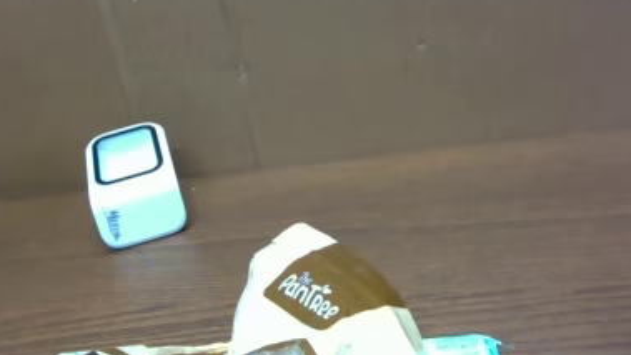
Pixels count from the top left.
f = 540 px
Operator: What's the range from the camera to the spot at (x=520, y=157)?
(A) 317 mm
(B) 575 mm
(C) 1045 mm
(D) 1897 mm
Robot: B
Operator: Is the separation between the spot at (x=608, y=72) and the camera under 800 mm?
(A) Yes
(B) No
Robot: A
Operator: The spot at (x=258, y=107) and the spot at (x=37, y=59): distance?
(A) 138 mm
(B) 282 mm
Robot: B
Operator: Who's closer to the camera, the spot at (x=30, y=257) or the spot at (x=278, y=300)?
(A) the spot at (x=30, y=257)
(B) the spot at (x=278, y=300)
Robot: B
Operator: What distance is there between the spot at (x=278, y=300) and the spot at (x=30, y=257)?
(A) 558 mm
(B) 361 mm
Robot: B
